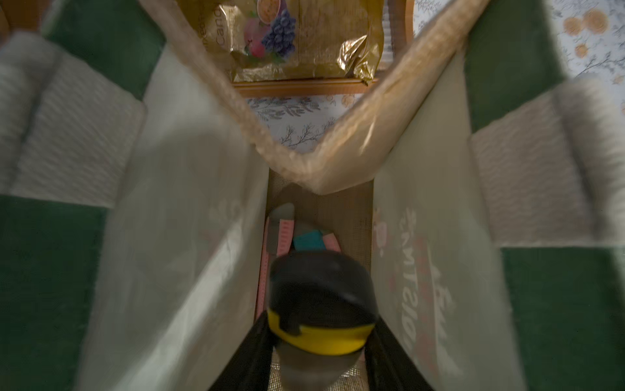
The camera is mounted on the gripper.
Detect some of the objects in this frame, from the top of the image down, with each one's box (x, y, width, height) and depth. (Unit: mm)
1. gold foil snack package: [177, 0, 207, 82]; 258 mm
2. brown wooden tray: [233, 0, 181, 98]; 281 mm
3. pink plastic object: [255, 218, 39, 101]; 257 mm

